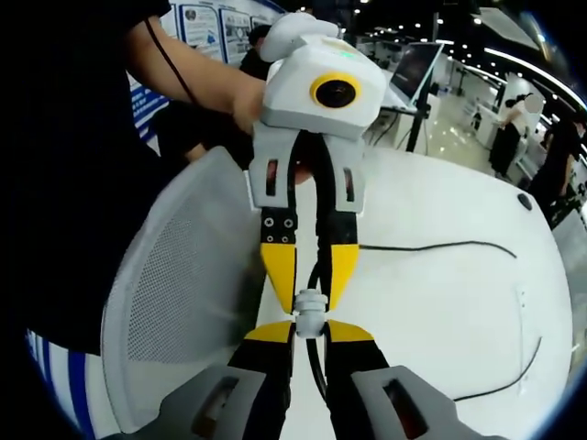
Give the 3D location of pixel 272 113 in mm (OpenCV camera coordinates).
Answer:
(-18, -71, 104)

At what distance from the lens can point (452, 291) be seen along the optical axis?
10.18 inches

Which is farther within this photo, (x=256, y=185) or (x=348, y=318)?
(x=348, y=318)

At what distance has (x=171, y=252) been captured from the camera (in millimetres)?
218

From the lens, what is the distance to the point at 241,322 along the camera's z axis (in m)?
0.274

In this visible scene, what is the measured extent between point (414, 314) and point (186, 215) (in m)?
0.372

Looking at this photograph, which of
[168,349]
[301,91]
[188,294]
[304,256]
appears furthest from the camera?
[304,256]

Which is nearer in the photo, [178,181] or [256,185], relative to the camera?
[256,185]

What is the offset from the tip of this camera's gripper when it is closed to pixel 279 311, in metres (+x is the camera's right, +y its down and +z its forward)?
(-0.037, 0.061, 0.139)

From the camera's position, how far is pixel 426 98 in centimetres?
44.0

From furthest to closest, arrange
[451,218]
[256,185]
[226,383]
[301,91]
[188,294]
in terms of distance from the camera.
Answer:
[451,218], [188,294], [256,185], [301,91], [226,383]

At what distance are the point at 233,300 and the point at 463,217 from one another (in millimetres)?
535

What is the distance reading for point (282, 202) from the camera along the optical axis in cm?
11.8

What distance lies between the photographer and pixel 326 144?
0.427 ft

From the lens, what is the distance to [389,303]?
26.2 cm

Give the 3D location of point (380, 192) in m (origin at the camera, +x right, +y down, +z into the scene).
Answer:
(0.177, -0.078, 0.408)

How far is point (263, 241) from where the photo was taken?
11.4 cm

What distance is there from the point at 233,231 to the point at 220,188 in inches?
2.92

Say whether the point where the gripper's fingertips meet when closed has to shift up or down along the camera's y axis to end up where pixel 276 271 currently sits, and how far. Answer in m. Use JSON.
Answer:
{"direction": "up", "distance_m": 0.035}

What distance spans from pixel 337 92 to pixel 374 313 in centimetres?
27.8

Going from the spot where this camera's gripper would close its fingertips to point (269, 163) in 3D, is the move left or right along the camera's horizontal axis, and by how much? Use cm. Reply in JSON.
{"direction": "left", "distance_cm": 2.5}

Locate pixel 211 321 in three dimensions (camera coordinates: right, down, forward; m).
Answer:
(-0.134, 0.139, 0.241)

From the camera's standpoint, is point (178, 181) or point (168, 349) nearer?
point (168, 349)

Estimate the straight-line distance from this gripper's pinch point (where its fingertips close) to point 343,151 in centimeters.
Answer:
12.0

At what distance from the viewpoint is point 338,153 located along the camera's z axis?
5.17 inches

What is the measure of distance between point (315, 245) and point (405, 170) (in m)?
0.349

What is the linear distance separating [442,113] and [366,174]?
4.720 m
